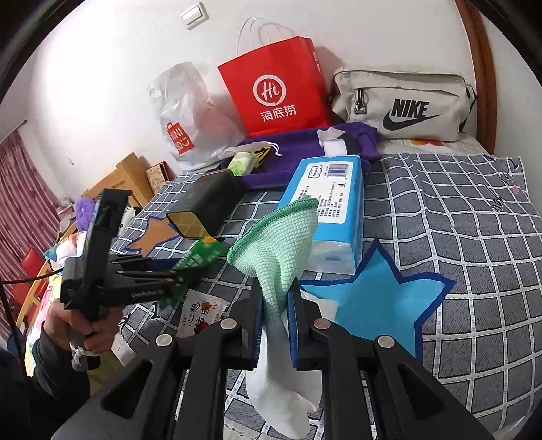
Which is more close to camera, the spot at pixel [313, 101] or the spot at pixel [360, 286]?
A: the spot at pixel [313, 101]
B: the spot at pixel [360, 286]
B
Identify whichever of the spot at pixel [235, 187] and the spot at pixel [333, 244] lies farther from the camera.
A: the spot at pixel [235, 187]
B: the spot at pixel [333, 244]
A
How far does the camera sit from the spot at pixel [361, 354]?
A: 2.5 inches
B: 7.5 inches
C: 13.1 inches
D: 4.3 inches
A
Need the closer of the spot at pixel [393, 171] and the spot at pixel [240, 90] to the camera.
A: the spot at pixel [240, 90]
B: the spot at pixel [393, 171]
B
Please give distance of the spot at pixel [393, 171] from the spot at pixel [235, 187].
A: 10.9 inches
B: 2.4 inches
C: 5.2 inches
A
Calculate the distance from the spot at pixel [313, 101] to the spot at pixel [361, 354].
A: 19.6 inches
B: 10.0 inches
A
